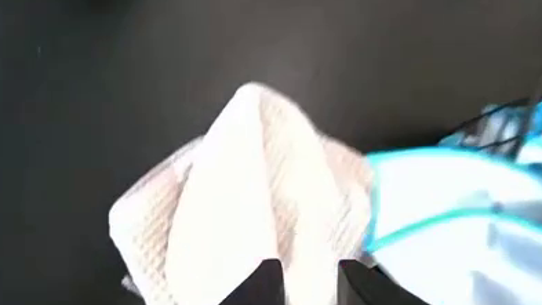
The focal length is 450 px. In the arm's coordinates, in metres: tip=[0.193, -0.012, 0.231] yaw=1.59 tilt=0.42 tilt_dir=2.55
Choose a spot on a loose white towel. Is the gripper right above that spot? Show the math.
Loose white towel: at (241, 210)
Where the gripper would land: (213, 226)
Error right in the picture ≈ 0.018 m
Error up in the picture ≈ 0.012 m
Picture right, in the arm's axes = (cos(yaw), sin(yaw)) = (cos(1.59), sin(1.59)) = (-0.019, 1.000)
Picture up, in the arm's axes = (-sin(yaw), cos(yaw)) = (-1.000, -0.019)
Move = error right × picture right + error up × picture up = 0.018 × (-0.019, 1.000) + 0.012 × (-1.000, -0.019) = (-0.012, 0.018) m
Target = tip + move = (0.193, -0.012) + (-0.012, 0.018) = (0.181, 0.006) m
Distance to move = √((-0.012)² + 0.018²) = 0.022 m
Lined up (within 0.02 m)? 0.022 ≥ 0.02, so no
